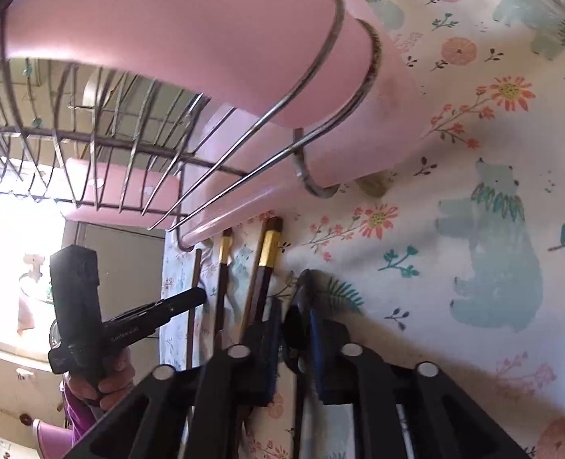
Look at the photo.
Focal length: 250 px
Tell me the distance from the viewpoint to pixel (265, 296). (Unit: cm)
14.7 centimetres
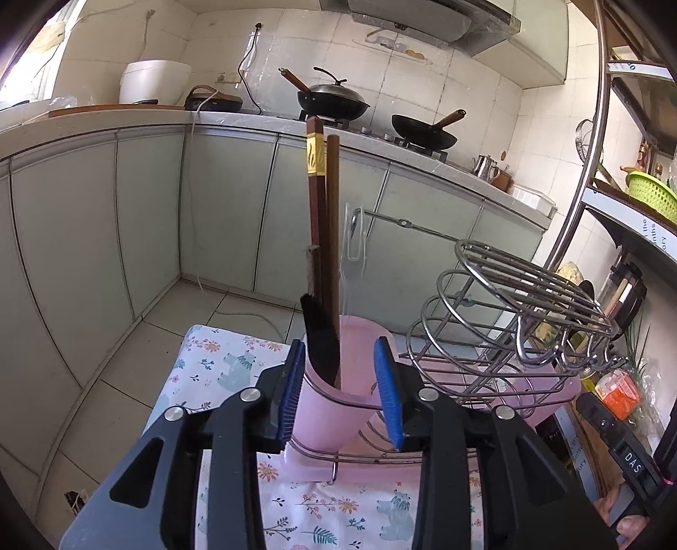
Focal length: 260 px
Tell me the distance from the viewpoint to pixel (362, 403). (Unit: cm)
12.4 centimetres
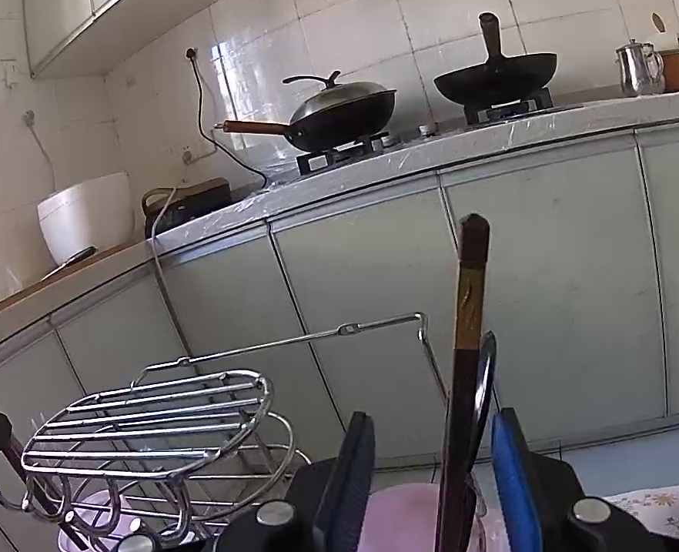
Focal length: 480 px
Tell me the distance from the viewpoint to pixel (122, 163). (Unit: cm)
182.5 centimetres
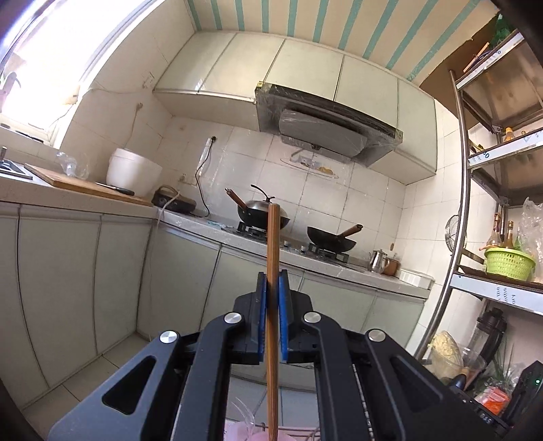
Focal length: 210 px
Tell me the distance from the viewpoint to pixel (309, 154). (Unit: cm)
149.7 centimetres
